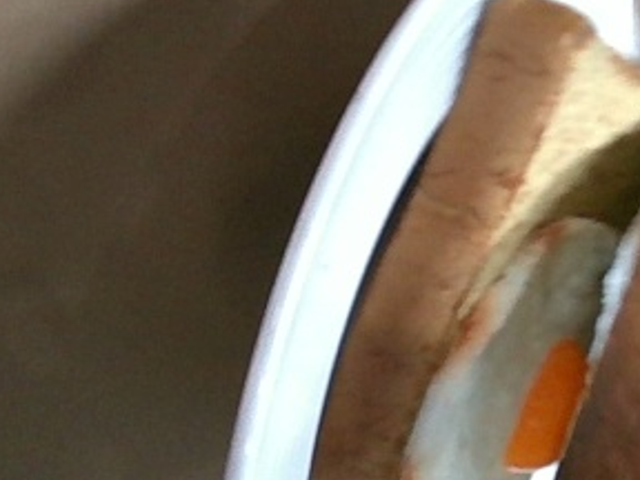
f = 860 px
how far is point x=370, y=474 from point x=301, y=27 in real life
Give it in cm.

~9.2 cm.

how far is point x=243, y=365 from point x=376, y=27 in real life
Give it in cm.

~8.9 cm.

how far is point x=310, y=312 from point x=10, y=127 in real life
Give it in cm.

~6.7 cm.

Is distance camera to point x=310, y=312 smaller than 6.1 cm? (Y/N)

N.

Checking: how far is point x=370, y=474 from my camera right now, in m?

~0.153 m.

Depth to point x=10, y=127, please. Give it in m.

~0.152 m.

